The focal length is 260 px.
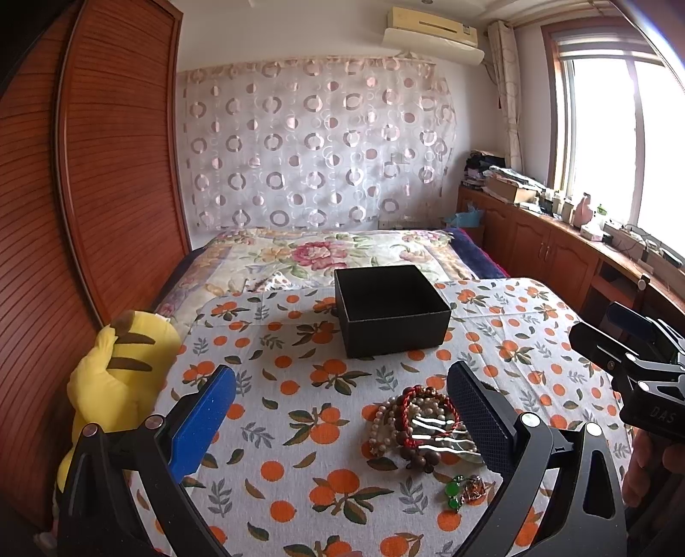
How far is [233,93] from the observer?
1518 mm

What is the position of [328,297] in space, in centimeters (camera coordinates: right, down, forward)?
(-2.2, 0.9, 43.0)

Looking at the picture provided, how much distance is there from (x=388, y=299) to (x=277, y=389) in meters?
0.218

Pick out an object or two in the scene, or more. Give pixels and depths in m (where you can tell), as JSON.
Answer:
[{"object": "wooden wardrobe", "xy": [107, 180]}, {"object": "open black box", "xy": [390, 309], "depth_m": 0.396}, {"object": "floral bedspread", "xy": [317, 253], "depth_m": 1.253}, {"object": "yellow plush toy", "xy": [116, 381]}]

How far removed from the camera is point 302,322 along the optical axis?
0.374m

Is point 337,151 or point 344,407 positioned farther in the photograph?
point 337,151

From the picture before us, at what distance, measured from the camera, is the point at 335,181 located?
2021 millimetres

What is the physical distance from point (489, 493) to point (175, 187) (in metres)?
1.453

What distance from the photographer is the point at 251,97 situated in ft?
5.133

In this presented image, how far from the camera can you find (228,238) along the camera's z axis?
134.1 cm

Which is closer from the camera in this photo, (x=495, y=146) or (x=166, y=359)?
(x=166, y=359)

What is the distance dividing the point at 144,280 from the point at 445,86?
251.6 centimetres

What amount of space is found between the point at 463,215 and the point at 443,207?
0.423 metres

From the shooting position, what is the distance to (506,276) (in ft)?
3.430

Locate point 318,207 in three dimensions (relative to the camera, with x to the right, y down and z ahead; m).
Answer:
(-0.195, -0.704, 2.114)

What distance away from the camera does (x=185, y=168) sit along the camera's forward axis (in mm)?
1757

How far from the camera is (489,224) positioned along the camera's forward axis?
5.806ft

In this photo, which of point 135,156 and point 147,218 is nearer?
point 135,156
